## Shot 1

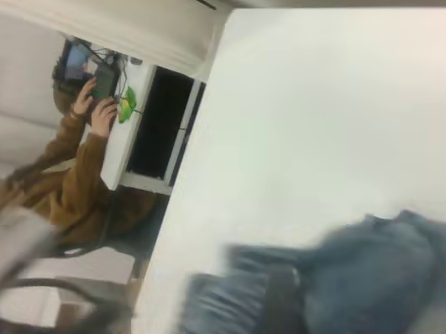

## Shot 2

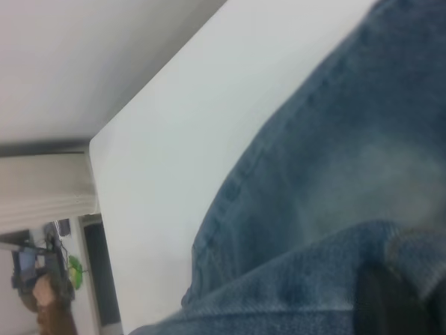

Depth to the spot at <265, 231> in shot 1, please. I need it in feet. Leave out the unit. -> 2.0
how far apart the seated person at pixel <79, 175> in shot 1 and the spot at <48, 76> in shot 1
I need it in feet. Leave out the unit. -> 4.9
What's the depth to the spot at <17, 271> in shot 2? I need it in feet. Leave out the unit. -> 8.2
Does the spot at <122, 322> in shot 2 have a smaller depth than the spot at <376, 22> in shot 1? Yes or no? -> No
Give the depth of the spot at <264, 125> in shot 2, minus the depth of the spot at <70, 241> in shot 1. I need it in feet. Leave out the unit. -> -5.3
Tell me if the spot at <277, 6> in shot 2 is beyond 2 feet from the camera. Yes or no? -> No
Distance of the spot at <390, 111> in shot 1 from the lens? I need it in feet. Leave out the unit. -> 1.6
